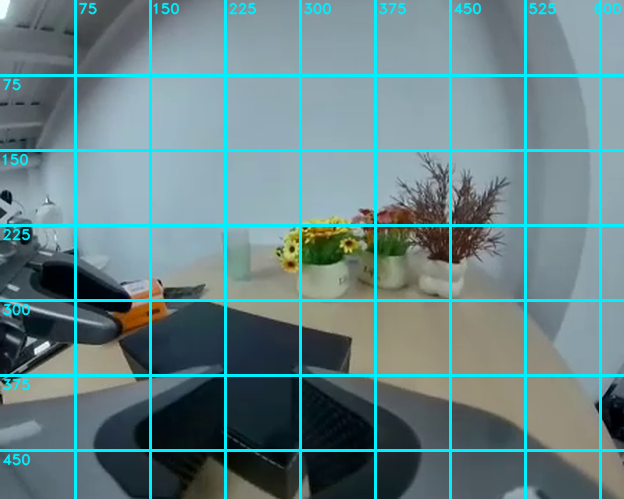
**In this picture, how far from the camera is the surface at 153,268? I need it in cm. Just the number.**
128.5

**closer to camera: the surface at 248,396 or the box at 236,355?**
surface at 248,396

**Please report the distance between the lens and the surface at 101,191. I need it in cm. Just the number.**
131.6

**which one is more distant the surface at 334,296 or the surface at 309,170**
surface at 309,170

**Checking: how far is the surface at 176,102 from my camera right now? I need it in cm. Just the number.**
98.2

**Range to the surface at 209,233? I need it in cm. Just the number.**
109.8

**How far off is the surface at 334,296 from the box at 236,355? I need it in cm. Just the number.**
33.2

